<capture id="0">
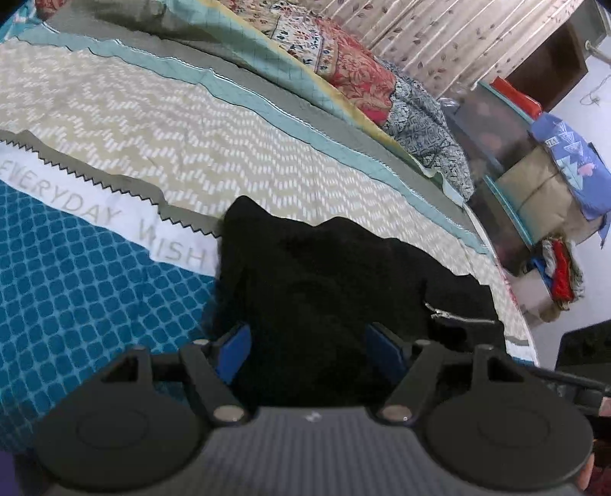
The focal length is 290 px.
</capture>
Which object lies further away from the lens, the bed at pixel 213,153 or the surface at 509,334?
The surface at 509,334.
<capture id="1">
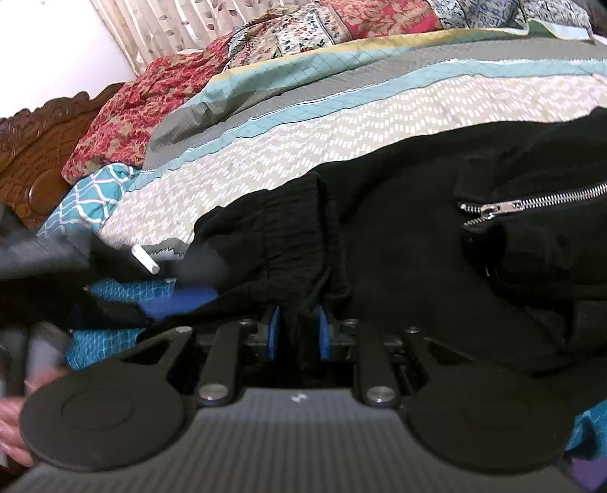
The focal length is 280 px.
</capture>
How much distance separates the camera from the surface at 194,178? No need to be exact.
20 inches.
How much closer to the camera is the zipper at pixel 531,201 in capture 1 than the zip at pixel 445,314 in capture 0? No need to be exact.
9 inches.
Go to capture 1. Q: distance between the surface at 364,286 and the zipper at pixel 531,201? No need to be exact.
5 inches.
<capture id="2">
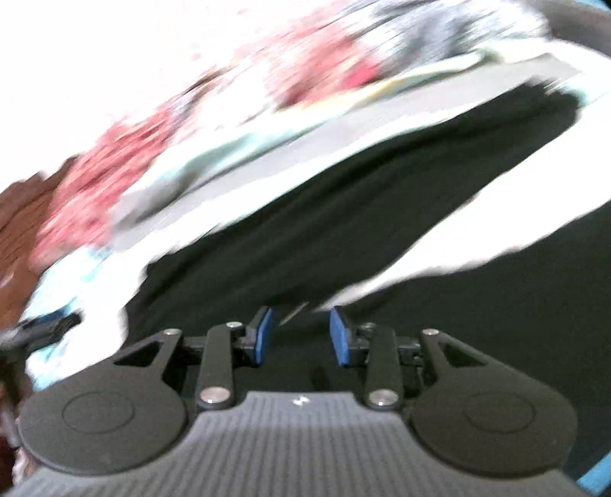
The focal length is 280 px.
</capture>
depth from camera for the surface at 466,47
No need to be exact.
18 inches.
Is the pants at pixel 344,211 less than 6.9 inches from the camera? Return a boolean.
False
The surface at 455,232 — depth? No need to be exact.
9 inches.
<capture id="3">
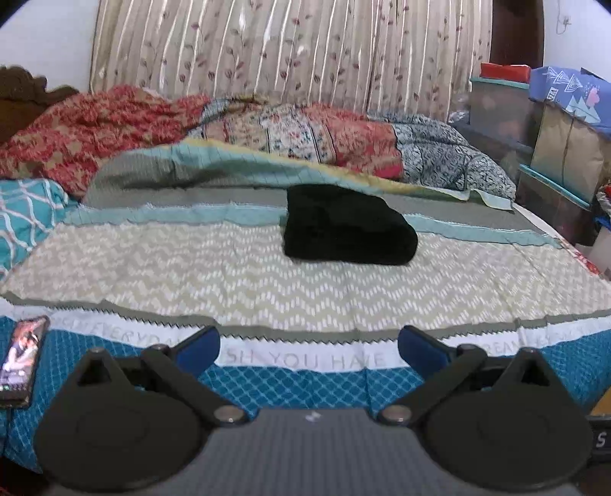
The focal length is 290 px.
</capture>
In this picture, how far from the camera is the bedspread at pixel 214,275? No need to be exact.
16 inches.
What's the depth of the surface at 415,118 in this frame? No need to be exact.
40 inches.
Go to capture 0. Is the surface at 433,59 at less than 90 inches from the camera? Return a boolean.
True
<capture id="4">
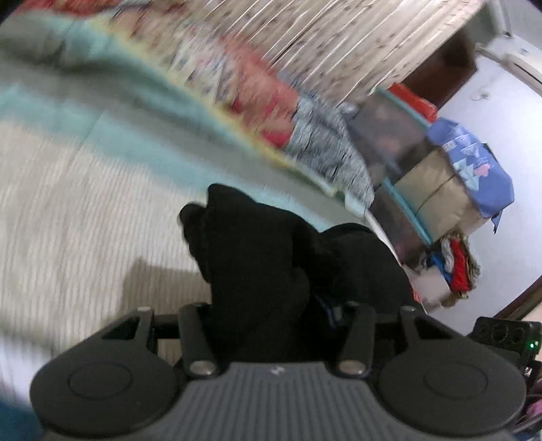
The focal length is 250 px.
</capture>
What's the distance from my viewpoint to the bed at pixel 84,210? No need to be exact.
9 inches.
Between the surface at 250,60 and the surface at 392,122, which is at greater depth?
The surface at 392,122.
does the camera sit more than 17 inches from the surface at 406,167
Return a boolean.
True
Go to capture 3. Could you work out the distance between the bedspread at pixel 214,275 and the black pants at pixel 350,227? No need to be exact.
9 inches.
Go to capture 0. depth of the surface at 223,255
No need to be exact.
9 inches.
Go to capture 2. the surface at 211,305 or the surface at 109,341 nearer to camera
The surface at 211,305.
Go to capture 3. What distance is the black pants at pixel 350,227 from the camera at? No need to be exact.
17 inches.
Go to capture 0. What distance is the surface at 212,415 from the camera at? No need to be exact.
2 inches.
